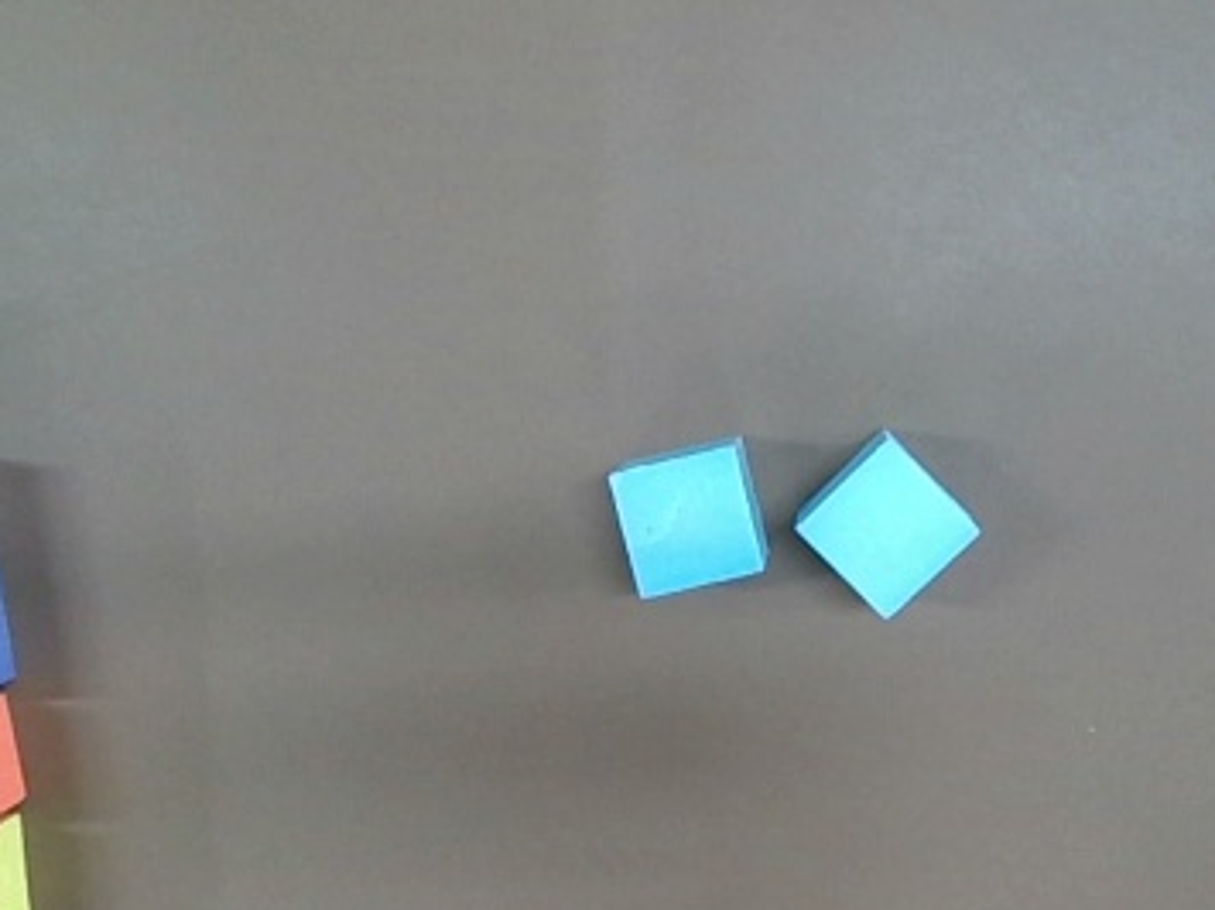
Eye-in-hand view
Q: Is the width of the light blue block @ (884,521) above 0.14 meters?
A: No.
